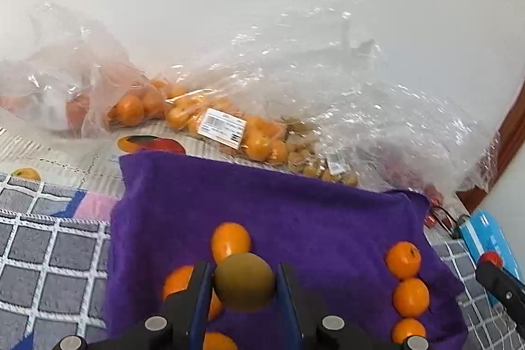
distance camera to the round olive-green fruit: 4 inches
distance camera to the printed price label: 14 inches
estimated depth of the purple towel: 13 inches
